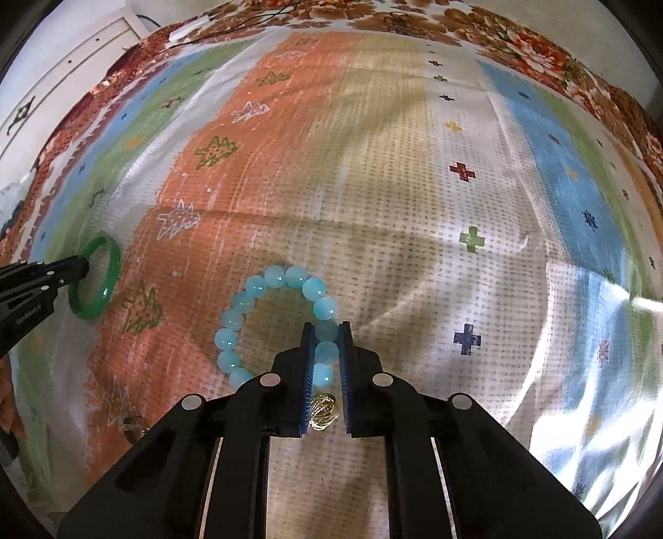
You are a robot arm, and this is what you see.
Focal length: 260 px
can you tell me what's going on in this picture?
a black gripper is holding a light blue beaded bracelet over a colourful striped cloth, with a green ring off to the left.
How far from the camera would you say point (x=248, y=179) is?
About 16.1 cm from the camera.
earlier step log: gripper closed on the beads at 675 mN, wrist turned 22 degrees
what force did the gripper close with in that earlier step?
675 mN
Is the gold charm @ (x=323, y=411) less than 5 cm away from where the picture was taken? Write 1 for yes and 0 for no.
0
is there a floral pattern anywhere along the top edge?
yes, there's a reddish-brown floral fabric along the top.
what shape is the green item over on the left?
a round ring
